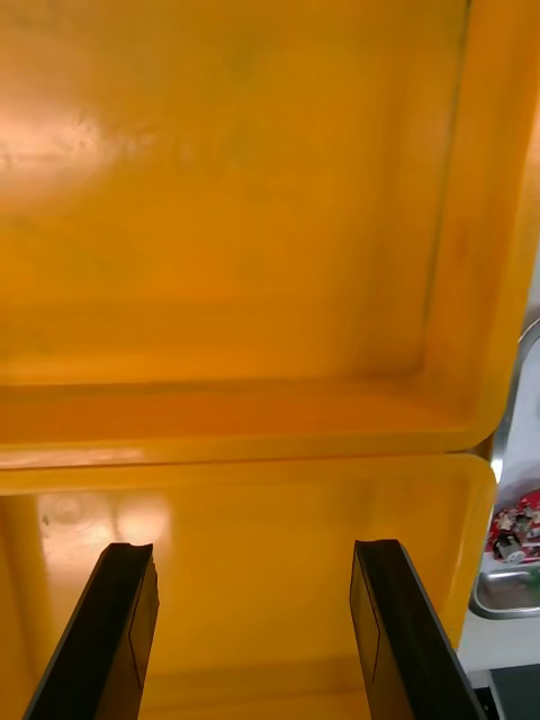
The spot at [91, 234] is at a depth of twenty-six centimetres.
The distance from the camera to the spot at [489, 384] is twenty-four centimetres.
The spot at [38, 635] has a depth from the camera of thirty-five centimetres.
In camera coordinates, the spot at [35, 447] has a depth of twenty-two centimetres.
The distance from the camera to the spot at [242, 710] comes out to thirty-nine centimetres.
